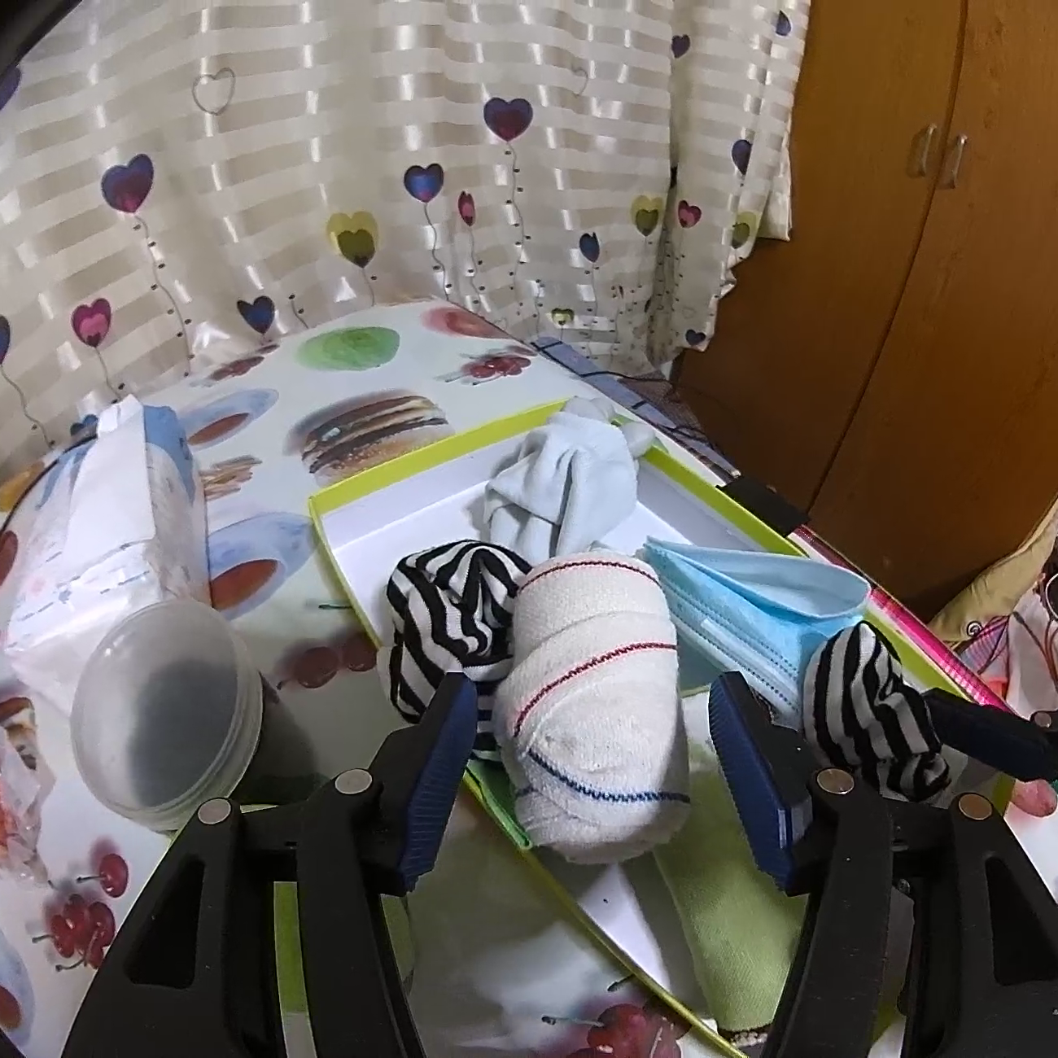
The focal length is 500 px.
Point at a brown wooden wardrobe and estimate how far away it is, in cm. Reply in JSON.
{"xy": [915, 365], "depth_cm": 65.8}
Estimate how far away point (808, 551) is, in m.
0.25
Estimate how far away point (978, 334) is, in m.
0.55
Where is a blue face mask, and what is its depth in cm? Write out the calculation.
Position in the image: (756, 615)
Edge pixels: (715, 676), (763, 552)
Apparent size = √((763 - 715)² + (676 - 552)²) = 133 px
True size ≈ 4.5 cm
Distance from the camera = focal length × true size / apparent size = 500 × 4.5 / 133 = 16.9 cm
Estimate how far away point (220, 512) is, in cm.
22.1
